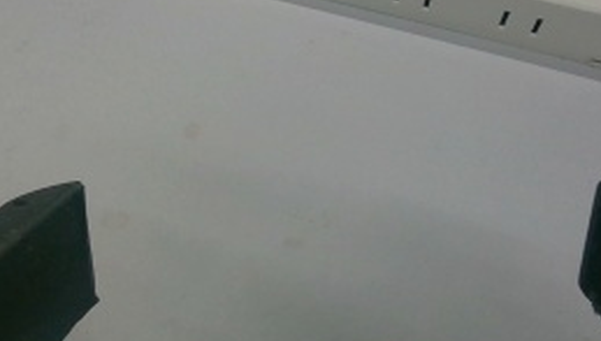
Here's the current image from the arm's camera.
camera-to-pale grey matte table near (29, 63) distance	0.20 m
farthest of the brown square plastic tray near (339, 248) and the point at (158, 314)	Not in frame
